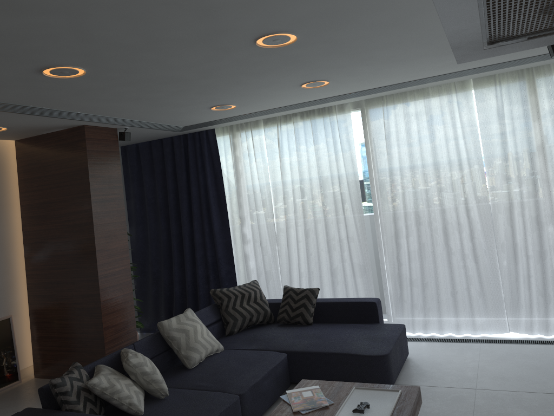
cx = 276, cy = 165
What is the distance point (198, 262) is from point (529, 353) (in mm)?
3766

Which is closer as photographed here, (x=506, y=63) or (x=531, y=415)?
(x=531, y=415)

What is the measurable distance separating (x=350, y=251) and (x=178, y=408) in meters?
2.72

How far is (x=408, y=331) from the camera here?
16.6 ft

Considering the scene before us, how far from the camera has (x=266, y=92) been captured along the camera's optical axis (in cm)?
431

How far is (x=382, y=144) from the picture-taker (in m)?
5.22

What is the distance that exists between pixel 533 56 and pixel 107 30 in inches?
137

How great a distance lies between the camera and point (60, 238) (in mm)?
4933

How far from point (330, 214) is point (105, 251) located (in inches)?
96.9

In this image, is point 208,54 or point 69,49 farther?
point 208,54

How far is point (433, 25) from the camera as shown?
294 centimetres

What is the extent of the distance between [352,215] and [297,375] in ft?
6.35

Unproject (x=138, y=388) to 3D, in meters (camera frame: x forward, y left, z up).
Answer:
(3.25, 0.94, -1.52)

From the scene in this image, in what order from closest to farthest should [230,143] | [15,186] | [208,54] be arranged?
[208,54], [15,186], [230,143]

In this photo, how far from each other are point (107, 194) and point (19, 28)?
2911mm

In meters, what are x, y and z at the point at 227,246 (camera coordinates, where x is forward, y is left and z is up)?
(6.00, 0.62, -1.02)

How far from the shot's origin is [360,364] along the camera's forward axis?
3.81 meters

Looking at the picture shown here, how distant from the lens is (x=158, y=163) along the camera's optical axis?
253 inches

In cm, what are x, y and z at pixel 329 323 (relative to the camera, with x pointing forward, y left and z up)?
(477, -52, -157)

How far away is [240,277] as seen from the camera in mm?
5994

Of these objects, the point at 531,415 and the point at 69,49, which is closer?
the point at 69,49

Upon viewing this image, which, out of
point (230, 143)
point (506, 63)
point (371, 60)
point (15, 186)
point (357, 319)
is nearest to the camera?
point (371, 60)

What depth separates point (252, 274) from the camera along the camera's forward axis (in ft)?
19.4
